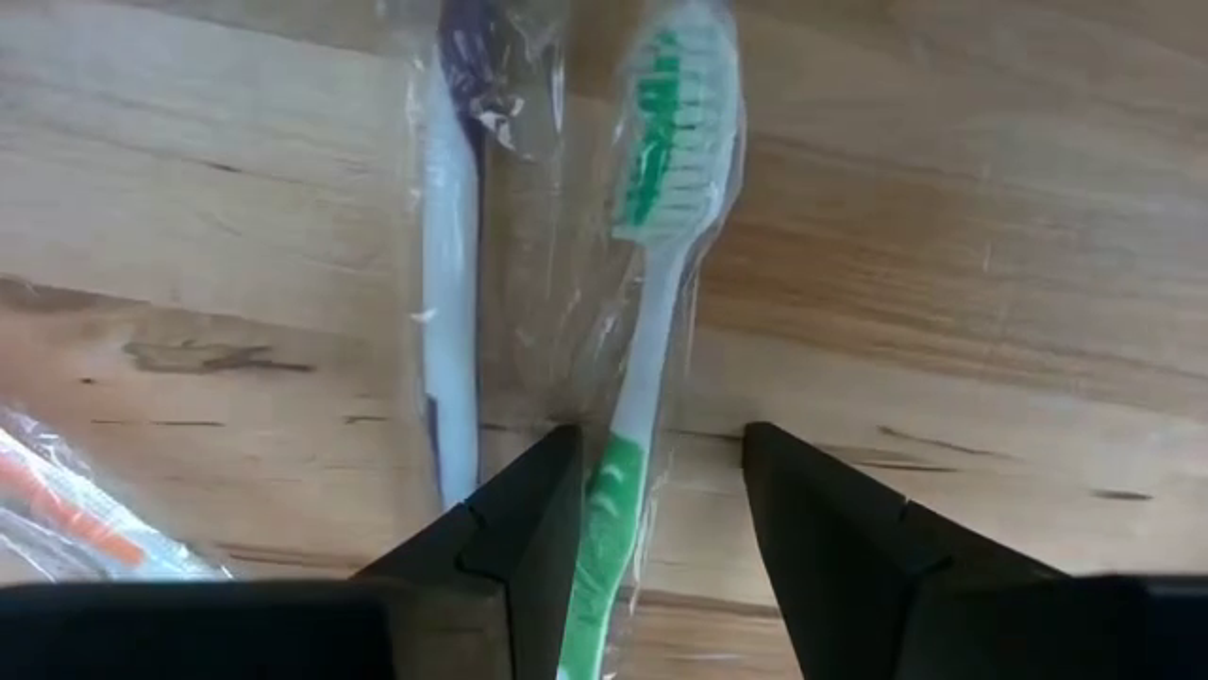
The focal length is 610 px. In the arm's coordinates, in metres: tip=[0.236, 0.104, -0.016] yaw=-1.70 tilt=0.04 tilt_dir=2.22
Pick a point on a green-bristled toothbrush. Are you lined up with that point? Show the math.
Green-bristled toothbrush: pixel (642, 359)
Where the gripper would land: (675, 442)
Error right in the image: about -0.006 m
Error up in the image: about 0.017 m
Image right, in the arm's axes = (cos(yaw), sin(yaw)) = (cos(-1.70), sin(-1.70)) = (-0.129, -0.992)
Image up, in the arm's axes = (-sin(yaw), cos(yaw)) = (0.992, -0.129)
Move = error right * image right + error up * image up = -0.006 * (-0.129, -0.992) + 0.017 * (0.992, -0.129) = (0.018, 0.004) m
New position = tip + move = (0.236, 0.104) + (0.018, 0.004) = (0.254, 0.108) m
Distance to move = sqrt(0.018^2 + 0.004^2) = 0.018 m
Lined up (within 0.02 m)? 0.018 < 0.02, so yes
